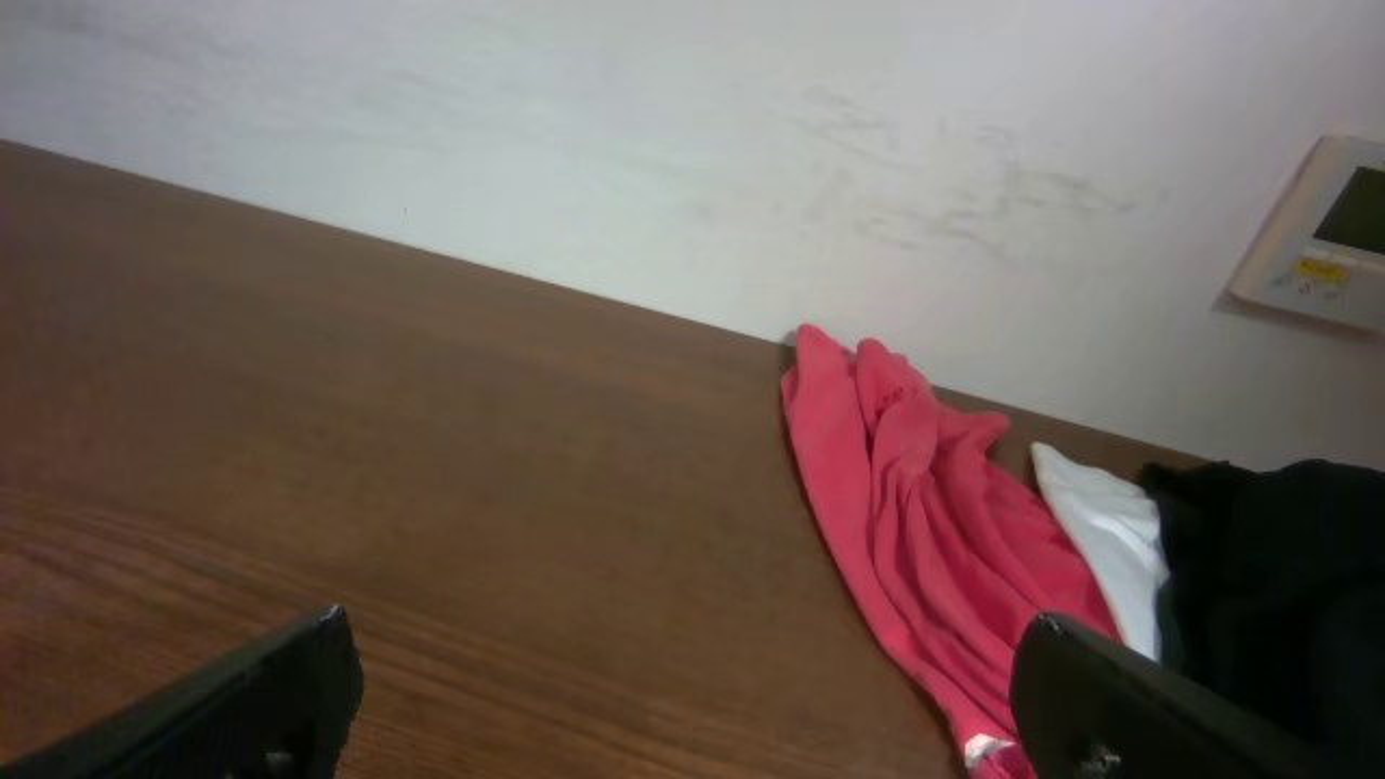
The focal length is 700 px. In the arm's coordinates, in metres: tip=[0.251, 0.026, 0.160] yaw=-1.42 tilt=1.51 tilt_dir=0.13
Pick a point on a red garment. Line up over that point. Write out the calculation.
Red garment: pixel (964, 511)
Going straight down, the gripper lands: below the image
Error right in the image ~ 0.214 m
Error up in the image ~ 0.288 m
Image right, in the arm's axes = (cos(yaw), sin(yaw)) = (cos(-1.42), sin(-1.42)) = (0.150, -0.989)
Image up, in the arm's axes = (-sin(yaw), cos(yaw)) = (0.989, 0.150)
Move = error right * image right + error up * image up = 0.214 * (0.150, -0.989) + 0.288 * (0.989, 0.150) = (0.317, -0.168) m
Target = tip + move = (0.251, 0.026) + (0.317, -0.168) = (0.568, -0.142) m
Length of the move = sqrt(0.317**2 + (-0.168)**2) = 0.359 m
Already lined up (within 0.02 m)? 0.359 >= 0.02, so no
